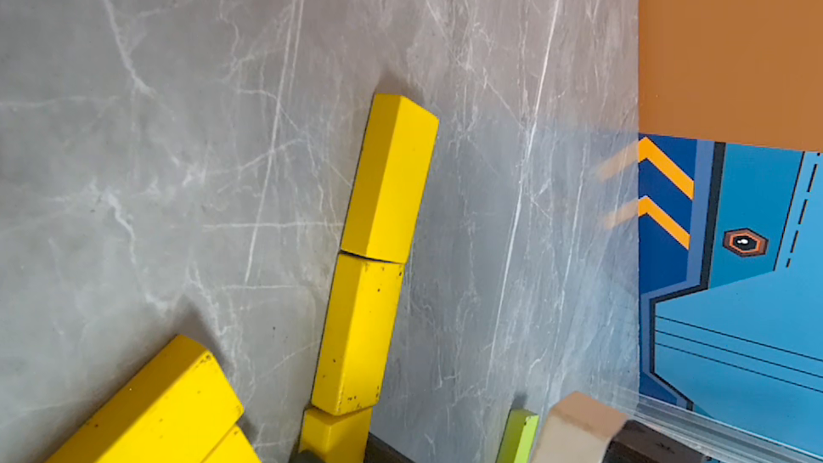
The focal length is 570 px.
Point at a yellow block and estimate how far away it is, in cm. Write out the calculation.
Position in the image: (397, 147)
Edge pixels: (357, 171), (424, 186)
Size in pixels = √((424 − 357)² + (186 − 171)²) = 69 px
Real size ≈ 2.9 cm
Distance from the camera = focal length × real size ÷ size in pixels = 570 × 2.9 ÷ 69 = 24.0 cm
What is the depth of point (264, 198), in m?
0.192
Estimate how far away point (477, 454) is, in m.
0.404
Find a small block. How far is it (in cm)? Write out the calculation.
Position in the image: (357, 335)
Edge pixels: (342, 414), (371, 261)
Size in pixels = √((371 − 342)² + (414 − 261)²) = 156 px
Real size ≈ 5.9 cm
Distance from the camera = focal length × real size ÷ size in pixels = 570 × 5.9 ÷ 156 = 21.6 cm
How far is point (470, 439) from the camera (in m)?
0.387
